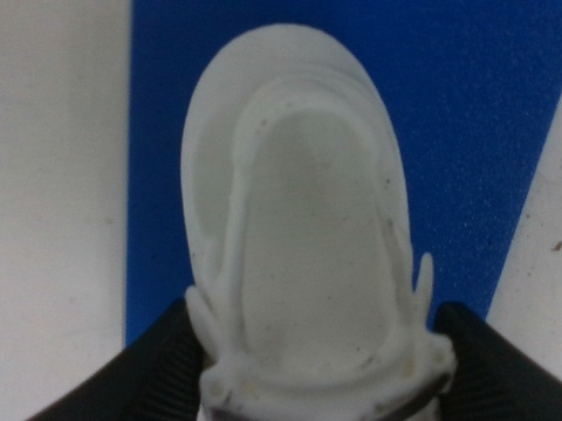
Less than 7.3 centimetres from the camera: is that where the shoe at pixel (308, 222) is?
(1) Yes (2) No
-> 2
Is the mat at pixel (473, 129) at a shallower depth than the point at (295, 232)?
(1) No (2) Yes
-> 1
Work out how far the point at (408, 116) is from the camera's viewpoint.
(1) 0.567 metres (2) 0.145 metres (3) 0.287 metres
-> 2
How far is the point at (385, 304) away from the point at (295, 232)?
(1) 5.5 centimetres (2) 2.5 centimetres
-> 2
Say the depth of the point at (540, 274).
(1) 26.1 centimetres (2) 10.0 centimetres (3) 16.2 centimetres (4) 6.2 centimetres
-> 3
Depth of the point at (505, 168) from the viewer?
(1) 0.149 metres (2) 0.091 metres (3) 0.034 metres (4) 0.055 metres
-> 1
